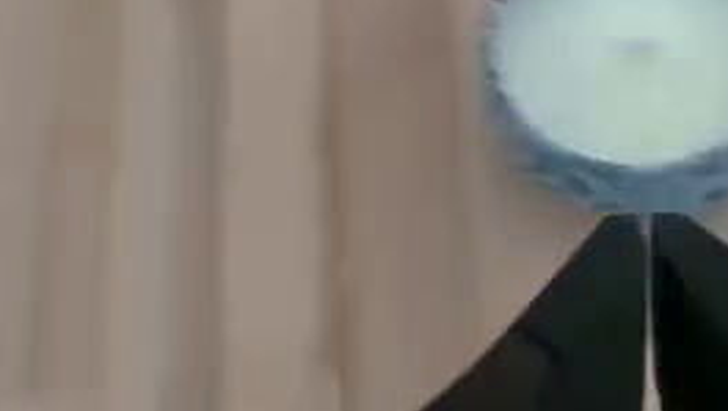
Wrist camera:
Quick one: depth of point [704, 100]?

14.7 cm

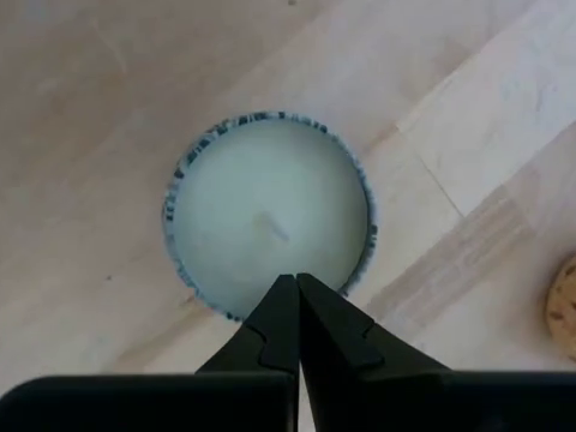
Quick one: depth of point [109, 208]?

12.5 cm

